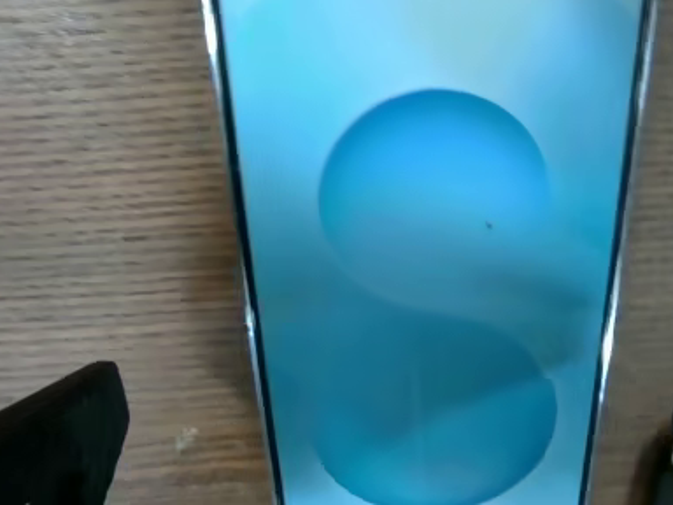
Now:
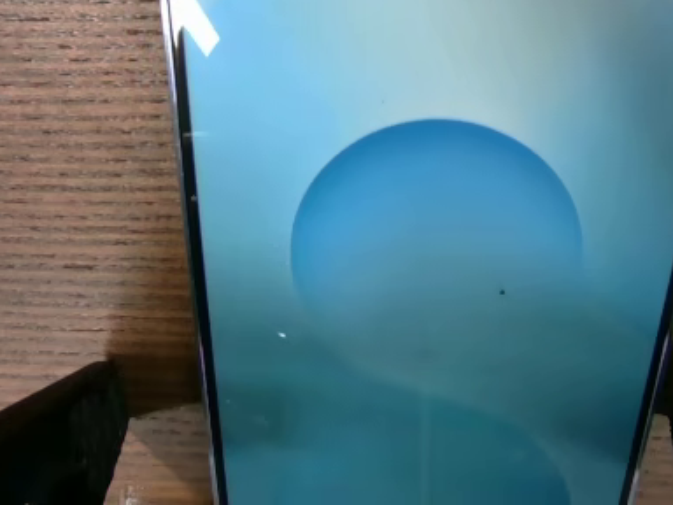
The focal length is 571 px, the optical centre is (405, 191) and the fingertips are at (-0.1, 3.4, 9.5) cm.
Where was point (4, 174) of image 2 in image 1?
[68, 163]
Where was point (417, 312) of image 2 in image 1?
[422, 249]
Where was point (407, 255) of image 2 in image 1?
[411, 202]
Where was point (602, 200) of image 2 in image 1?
[560, 145]
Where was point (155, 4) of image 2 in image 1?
[198, 13]
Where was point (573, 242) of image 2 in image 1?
[542, 180]
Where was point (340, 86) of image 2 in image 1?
[352, 70]
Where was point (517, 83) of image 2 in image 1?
[489, 58]
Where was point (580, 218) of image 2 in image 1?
[545, 159]
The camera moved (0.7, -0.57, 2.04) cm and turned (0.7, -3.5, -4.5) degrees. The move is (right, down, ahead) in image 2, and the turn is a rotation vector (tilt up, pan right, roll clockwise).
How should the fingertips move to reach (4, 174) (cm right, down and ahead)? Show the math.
Same point in image 1: (68, 163)
Lens distortion: small
Without the rotation = (68, 163) rotated by (-0.7, 3.5, 4.5) degrees = (116, 147)
Parallax in x = 116 - 4 = 112 px
Pixels from centre = 116 - 405 = -289 px
Depth = (focal length * move right - pixels from centre * move ahead) / parallax = (571 * 0.7 - (-289) * 2.04) / 112 = (399.7 - (-589.56)) / 112 = 989.26 / 112 = 8.8 cm
Right of the camera = (x - centre x) * depth / focal length = (4 - 405) * 8.8 / 571 = -6.2 cm
Down from the camera = (y - centre y) * depth / focal length = (174 - 191) * 8.8 / 571 = -0.3 cm
Offset = (right, down, depth) - fingertips = (-6.2, -0.3, 8.8) - (-0.1, 3.4, 9.5) = (-6.1, -3.7, -0.7) cm
Between the fingers? no
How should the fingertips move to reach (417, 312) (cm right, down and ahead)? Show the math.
Same point in image 1: (422, 249)
Lens distortion: small
Without the rotation = (422, 249) rotated by (-0.7, 3.5, 4.5) degrees = (452, 259)
Parallax in y = 259 - 312 = -53 px
Pixels from centre = 259 - 191 = 68 px
Depth = (focal length * move down - pixels from centre * move ahead) / parallax = (571 * (-0.57) - 68 * 2.04) / (-53) = (-325.47 - 138.72) / (-53) = -464.19 / (-53) = 8.8 cm
Right of the camera = (x - centre x) * depth / focal length = (417 - 405) * 8.8 / 571 = 0.2 cm
Down from the camera = (y - centre y) * depth / focal length = (312 - 191) * 8.8 / 571 = 1.9 cm
Offset = (right, down, depth) - fingertips = (0.2, 1.9, 8.8) - (-0.1, 3.4, 9.5) = (0.3, -1.5, -0.7) cm
Between the fingers? maybe
